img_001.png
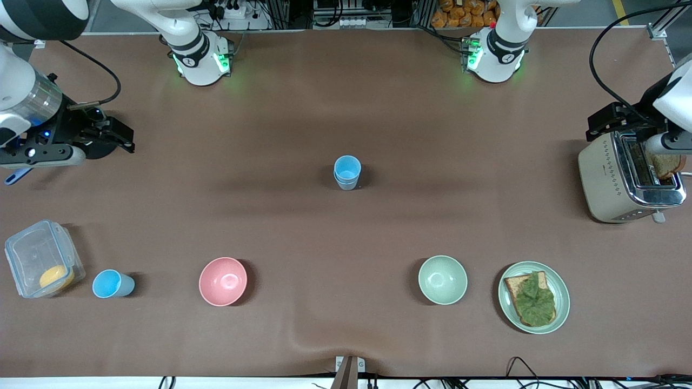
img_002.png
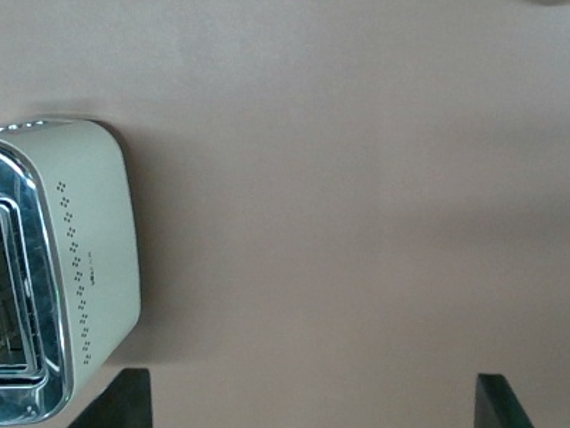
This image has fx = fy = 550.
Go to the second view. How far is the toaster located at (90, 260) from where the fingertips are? 15.7 in
